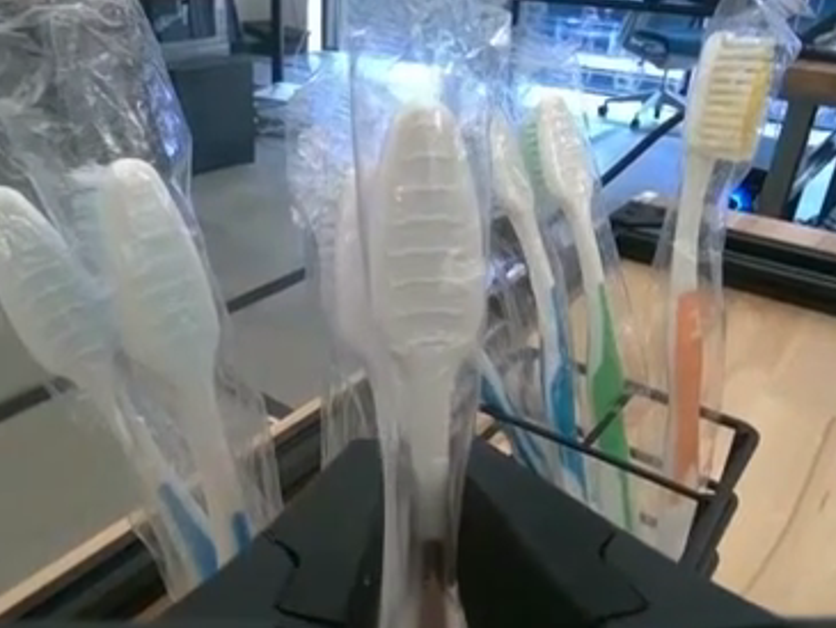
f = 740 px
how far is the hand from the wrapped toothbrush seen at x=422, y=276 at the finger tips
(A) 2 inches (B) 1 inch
B
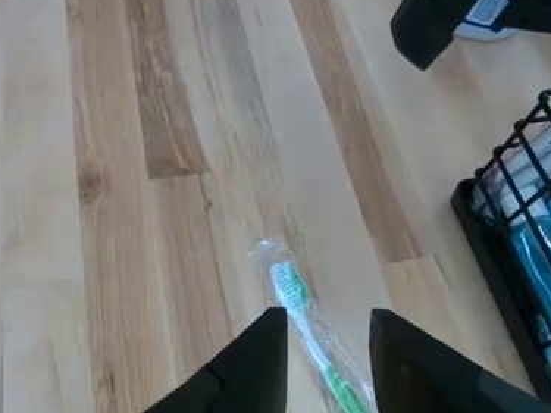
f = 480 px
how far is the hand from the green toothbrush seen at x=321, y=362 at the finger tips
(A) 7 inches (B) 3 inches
A
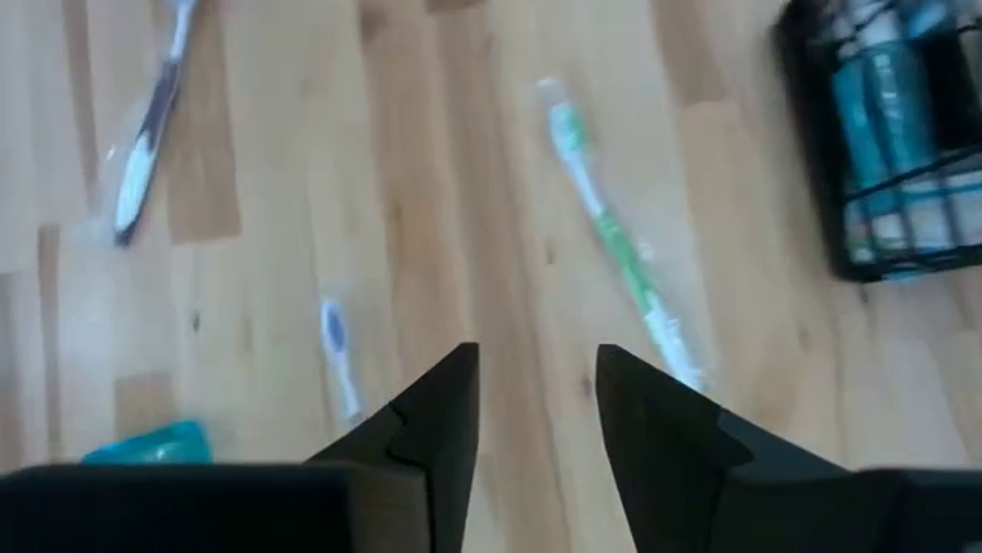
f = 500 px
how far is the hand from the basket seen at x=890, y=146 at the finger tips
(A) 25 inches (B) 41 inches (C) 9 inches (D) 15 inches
C
